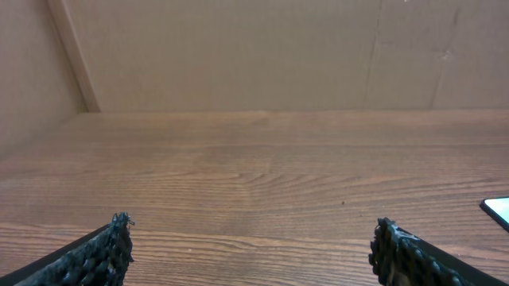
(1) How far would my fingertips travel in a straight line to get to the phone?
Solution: around 36.3 cm
